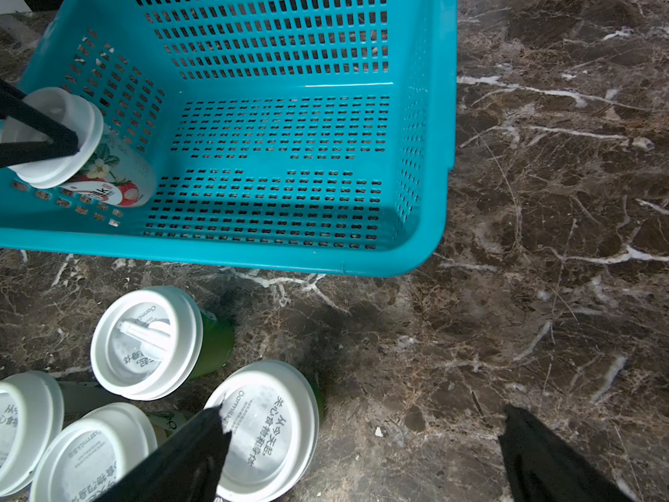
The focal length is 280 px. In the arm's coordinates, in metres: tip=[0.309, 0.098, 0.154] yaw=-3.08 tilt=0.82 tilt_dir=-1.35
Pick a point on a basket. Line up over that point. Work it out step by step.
Basket: at (284, 107)
Where the gripper would land: (390, 387)
Offset right in the image ≈ -0.112 m
Offset up in the image ≈ 0.276 m
Image right, in the arm's axes = (cos(yaw), sin(yaw)) = (cos(-3.08), sin(-3.08)) = (-0.998, -0.062)
Image up, in the arm's axes = (-sin(yaw), cos(yaw)) = (0.062, -0.998)
Move = offset right × image right + offset up × image up = -0.112 × (-0.998, -0.062) + 0.276 × (0.062, -0.998) = (0.129, -0.269) m
New position = tip + move = (0.309, 0.098) + (0.129, -0.269) = (0.438, -0.171) m
Distance to move = √(0.129² + (-0.269)²) = 0.298 m
Already lined up (within 0.02 m)? 0.298 ≥ 0.02, so no
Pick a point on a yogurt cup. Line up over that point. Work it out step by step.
Yogurt cup: at (161, 342)
Where the gripper would land: (390, 387)
Offset right in the image ≈ -0.152 m
Offset up in the image ≈ 0.028 m
Image right, in the arm's axes = (cos(yaw), sin(yaw)) = (cos(-3.08), sin(-3.08)) = (-0.998, -0.062)
Image up, in the arm's axes = (-sin(yaw), cos(yaw)) = (0.062, -0.998)
Move = offset right × image right + offset up × image up = -0.152 × (-0.998, -0.062) + 0.028 × (0.062, -0.998) = (0.153, -0.019) m
New position = tip + move = (0.309, 0.098) + (0.153, -0.019) = (0.462, 0.079) m
Distance to move = √(0.153² + (-0.019)²) = 0.154 m
Already lined up (within 0.02 m)? 0.154 ≥ 0.02, so no
